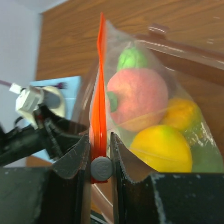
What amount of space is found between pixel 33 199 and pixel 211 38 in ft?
1.48

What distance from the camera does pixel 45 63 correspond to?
2.389 ft

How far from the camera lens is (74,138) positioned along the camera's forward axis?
0.37 metres

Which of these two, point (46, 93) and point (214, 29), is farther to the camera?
point (46, 93)

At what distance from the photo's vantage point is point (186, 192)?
0.03 meters

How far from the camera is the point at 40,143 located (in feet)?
1.14

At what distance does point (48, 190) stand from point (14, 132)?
364mm

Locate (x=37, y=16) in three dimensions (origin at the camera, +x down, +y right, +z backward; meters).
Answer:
(-0.432, -0.338, -0.811)

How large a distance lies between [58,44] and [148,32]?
37.2cm

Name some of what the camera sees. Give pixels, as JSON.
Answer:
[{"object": "fake food", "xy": [137, 97]}]

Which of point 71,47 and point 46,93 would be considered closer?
point 46,93

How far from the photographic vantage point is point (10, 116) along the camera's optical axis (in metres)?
0.73

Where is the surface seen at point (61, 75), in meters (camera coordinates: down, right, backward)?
(-0.132, -0.185, -0.663)

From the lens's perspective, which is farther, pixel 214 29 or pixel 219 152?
pixel 214 29

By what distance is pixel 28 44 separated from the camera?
2.574ft

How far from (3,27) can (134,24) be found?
1.740 feet

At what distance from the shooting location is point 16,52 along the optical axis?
0.74 m

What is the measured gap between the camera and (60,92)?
649 mm
